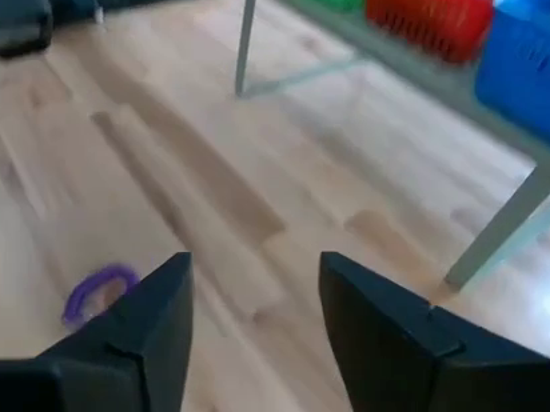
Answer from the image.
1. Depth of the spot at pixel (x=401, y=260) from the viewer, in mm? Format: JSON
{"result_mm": 367}
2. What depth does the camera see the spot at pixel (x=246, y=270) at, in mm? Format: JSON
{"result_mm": 337}
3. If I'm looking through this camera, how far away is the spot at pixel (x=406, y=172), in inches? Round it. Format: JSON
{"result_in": 18}
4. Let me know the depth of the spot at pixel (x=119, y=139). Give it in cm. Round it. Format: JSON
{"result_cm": 42}
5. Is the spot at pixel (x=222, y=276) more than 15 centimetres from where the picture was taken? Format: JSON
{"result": true}
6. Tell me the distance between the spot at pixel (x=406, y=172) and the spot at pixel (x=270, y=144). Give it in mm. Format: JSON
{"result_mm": 138}
